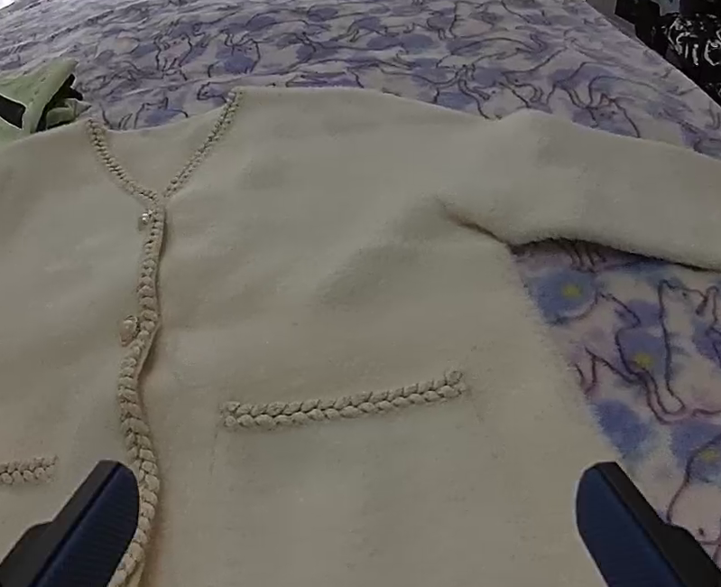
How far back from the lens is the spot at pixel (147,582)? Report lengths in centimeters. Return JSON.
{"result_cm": 23.7}
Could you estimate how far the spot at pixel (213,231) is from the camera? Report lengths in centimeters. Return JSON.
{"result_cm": 43.2}
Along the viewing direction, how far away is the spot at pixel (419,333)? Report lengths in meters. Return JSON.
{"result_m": 0.351}
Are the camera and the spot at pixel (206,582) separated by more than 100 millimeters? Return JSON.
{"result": true}
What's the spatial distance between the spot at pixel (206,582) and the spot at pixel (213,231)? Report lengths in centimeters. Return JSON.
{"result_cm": 27.5}
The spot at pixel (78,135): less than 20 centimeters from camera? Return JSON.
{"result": false}
